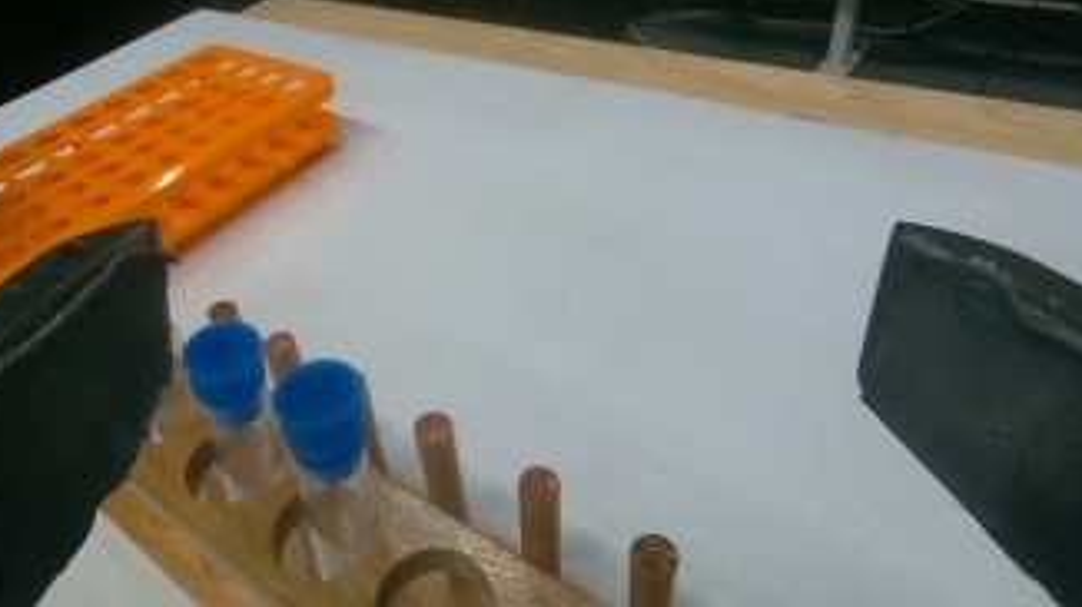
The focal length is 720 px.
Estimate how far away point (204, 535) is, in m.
0.156
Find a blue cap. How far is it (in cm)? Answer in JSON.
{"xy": [320, 416], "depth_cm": 12.7}
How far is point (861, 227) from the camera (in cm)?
32.9
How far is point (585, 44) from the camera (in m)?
0.564
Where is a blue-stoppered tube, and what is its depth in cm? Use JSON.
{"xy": [224, 353], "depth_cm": 14.8}
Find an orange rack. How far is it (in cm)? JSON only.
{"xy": [190, 140], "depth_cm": 38.7}
